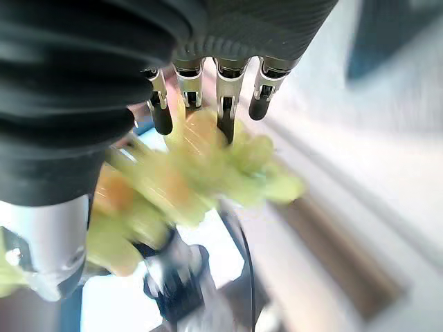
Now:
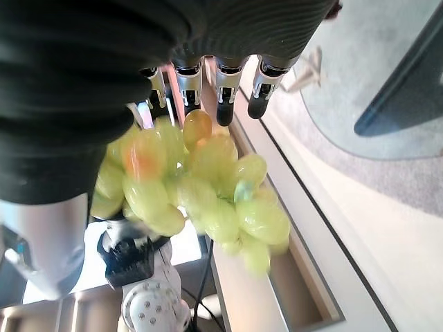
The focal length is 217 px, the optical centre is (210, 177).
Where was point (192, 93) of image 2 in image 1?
on the gripper
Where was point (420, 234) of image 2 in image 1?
out of view
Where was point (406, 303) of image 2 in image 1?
out of view
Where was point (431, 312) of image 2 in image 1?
out of view
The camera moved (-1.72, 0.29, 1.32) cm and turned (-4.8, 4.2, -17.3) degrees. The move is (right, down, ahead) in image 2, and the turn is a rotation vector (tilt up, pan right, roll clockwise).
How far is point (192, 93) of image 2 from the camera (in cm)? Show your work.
In image 1: it moves with the camera, so can't triangulate
Estimated depth ~ 16.0 cm
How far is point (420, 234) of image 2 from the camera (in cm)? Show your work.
In image 1: out of view, so can't triangulate
Estimated depth ~ 85.8 cm
